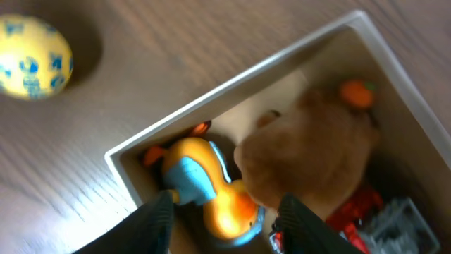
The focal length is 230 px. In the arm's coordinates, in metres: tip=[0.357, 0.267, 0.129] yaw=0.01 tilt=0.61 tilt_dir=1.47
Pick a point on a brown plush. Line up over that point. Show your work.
Brown plush: at (301, 157)
Going straight down, the gripper lands at: (215, 189)
Error right in the image ~ 0.054 m
Error up in the image ~ 0.023 m
Image right, in the arm's axes = (cos(yaw), sin(yaw)) = (cos(0.01), sin(0.01)) = (1.000, 0.010)
Image up, in the arm's axes = (-sin(yaw), cos(yaw)) = (-0.010, 1.000)
Move = error right * image right + error up * image up = 0.054 * (1.000, 0.010) + 0.023 * (-0.010, 1.000) = (0.054, 0.024) m
Target = tip + move = (0.357, 0.267) + (0.054, 0.024) = (0.411, 0.291) m
Distance to move = sqrt(0.054**2 + 0.024**2) = 0.059 m
Already lined up (within 0.02 m)? 0.059 >= 0.02, so no
